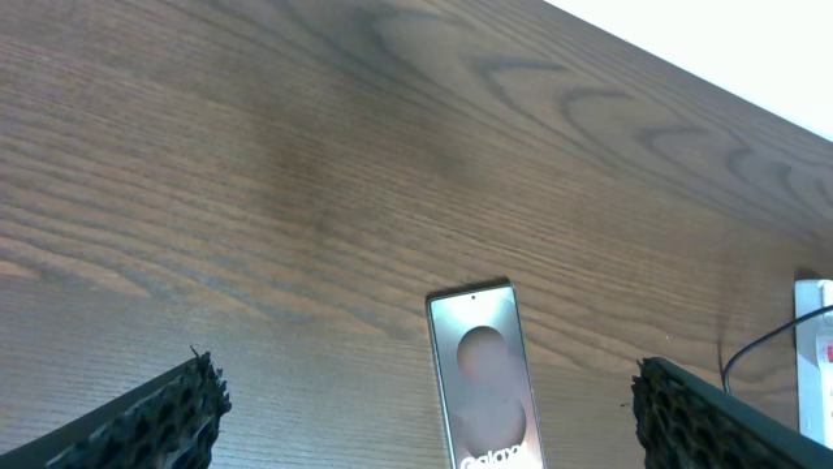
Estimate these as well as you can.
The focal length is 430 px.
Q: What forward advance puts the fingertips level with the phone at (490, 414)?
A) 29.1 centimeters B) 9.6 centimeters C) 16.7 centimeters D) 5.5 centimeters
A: C
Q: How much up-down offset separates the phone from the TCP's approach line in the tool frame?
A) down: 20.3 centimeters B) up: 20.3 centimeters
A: A
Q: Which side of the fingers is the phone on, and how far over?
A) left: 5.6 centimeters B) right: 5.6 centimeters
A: B
